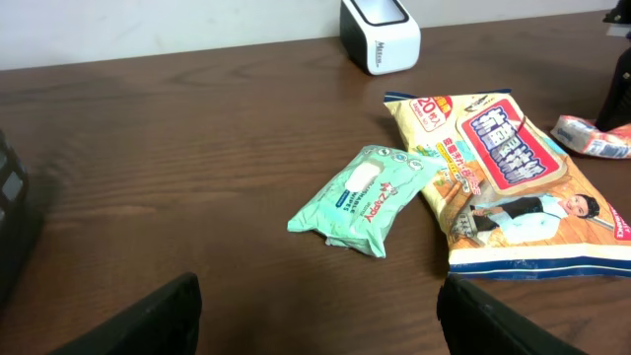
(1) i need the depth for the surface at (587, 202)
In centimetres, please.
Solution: 21.4cm or so.
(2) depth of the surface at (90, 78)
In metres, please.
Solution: It's about 0.462m away.
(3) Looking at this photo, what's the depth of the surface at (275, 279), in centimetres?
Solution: The surface at (275, 279) sits about 23.6cm away.
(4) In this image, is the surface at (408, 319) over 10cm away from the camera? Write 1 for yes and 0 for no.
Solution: 1
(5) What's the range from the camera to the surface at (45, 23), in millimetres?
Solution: 458mm or so.
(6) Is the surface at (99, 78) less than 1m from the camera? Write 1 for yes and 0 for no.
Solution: 1
